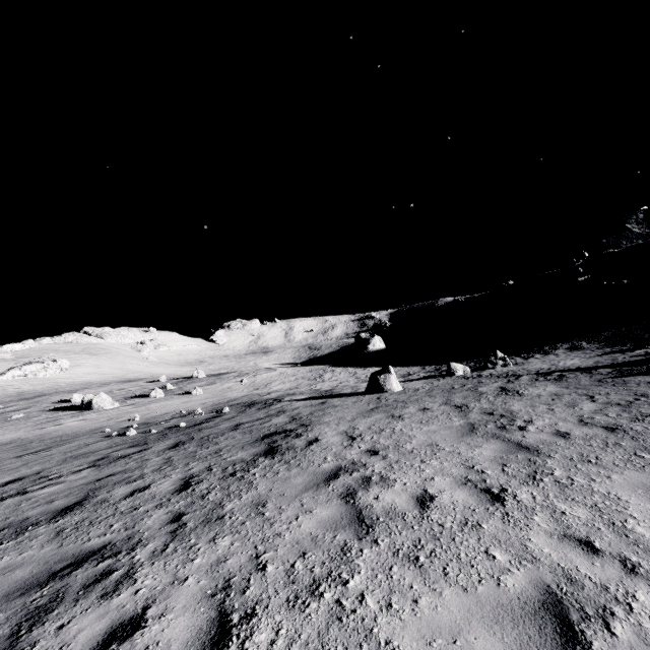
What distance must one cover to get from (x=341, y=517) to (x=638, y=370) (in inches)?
526

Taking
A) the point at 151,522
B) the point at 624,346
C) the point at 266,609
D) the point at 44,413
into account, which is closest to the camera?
the point at 266,609

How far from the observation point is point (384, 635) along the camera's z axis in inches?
115

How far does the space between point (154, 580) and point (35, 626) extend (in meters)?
1.14

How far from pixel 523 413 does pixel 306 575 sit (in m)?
7.66

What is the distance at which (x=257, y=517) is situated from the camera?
17.0ft

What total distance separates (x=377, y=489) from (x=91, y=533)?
4772 mm

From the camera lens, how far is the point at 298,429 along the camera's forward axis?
10461 mm

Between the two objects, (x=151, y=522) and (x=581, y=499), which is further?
(x=151, y=522)

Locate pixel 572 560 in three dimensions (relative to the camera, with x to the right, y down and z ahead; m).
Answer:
(2.73, 2.60, 3.59)

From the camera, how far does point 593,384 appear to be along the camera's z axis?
1107cm

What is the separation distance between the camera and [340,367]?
3969 centimetres

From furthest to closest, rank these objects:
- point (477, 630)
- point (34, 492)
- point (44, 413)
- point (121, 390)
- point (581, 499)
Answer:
point (121, 390) > point (44, 413) > point (34, 492) > point (581, 499) > point (477, 630)

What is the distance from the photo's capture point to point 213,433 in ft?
38.3

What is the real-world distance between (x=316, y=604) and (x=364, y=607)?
0.49 metres

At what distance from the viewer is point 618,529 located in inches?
158

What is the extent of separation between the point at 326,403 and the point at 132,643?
12.0 m

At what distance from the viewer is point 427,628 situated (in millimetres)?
2951

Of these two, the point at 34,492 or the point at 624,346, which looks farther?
the point at 624,346

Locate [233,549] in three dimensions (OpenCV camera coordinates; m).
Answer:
(-1.24, 3.04, 4.40)

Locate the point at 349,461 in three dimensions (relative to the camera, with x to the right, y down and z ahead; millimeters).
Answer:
(542, 2975, 7078)

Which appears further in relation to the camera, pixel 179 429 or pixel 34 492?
pixel 179 429

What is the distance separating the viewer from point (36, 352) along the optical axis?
69.4m
